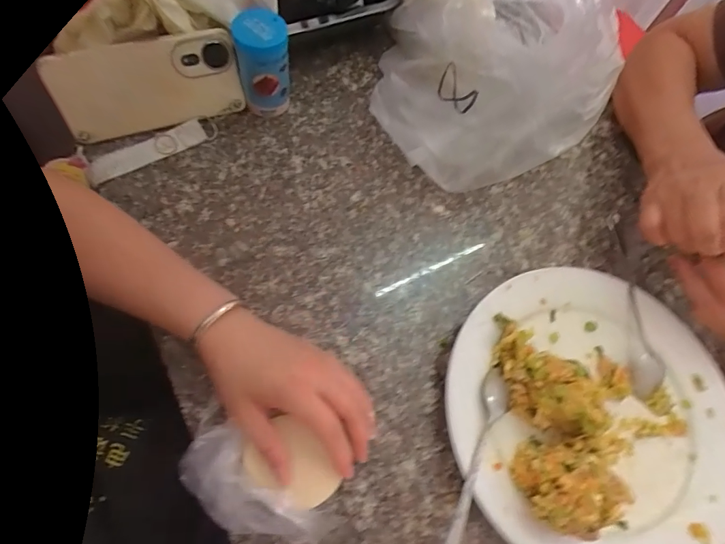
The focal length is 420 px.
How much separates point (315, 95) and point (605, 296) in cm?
36.6

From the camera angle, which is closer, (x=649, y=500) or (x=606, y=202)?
(x=649, y=500)

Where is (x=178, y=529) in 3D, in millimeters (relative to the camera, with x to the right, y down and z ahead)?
(-178, 248, 405)

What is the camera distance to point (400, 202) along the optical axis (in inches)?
16.94

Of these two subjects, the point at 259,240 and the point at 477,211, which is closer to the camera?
the point at 259,240

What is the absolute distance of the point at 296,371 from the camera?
294mm

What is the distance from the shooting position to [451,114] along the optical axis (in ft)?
1.356

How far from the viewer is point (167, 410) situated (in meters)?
0.429

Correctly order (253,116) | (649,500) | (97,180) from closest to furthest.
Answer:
(649,500)
(97,180)
(253,116)

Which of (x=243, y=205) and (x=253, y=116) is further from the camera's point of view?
(x=253, y=116)

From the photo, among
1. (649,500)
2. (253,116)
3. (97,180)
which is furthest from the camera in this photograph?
(253,116)

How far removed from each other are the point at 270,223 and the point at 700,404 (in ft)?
1.369

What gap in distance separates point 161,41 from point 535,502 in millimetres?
490

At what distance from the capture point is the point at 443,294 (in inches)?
15.62

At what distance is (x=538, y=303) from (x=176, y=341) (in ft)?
1.048

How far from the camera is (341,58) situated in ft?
1.640

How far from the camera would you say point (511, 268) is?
0.416 metres

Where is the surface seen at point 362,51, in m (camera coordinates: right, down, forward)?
(0.000, -0.266, 0.507)

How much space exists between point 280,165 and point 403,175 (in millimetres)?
127

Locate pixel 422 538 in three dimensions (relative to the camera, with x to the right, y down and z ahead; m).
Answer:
(0.046, 0.201, 0.317)

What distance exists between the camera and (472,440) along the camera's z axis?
328 millimetres

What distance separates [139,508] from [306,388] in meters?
0.233

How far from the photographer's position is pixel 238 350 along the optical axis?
300 millimetres
